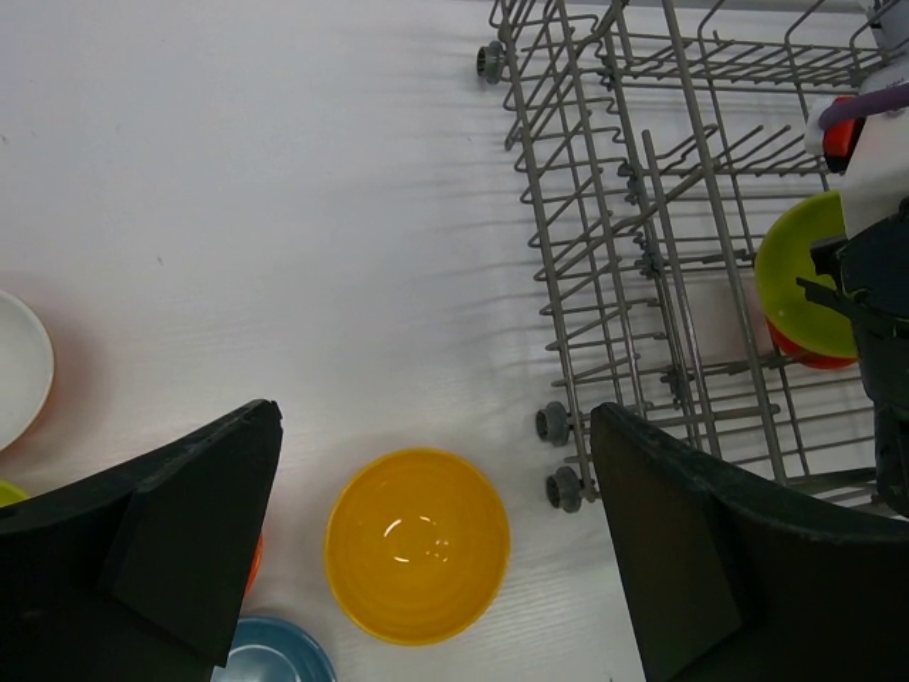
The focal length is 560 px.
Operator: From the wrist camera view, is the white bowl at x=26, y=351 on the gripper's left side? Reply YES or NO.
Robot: YES
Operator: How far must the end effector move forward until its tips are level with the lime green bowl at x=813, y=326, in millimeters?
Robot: approximately 176mm
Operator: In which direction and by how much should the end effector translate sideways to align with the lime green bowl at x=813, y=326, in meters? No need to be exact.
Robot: 0.26m right
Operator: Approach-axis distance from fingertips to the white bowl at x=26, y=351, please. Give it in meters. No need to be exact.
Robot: approximately 0.15m
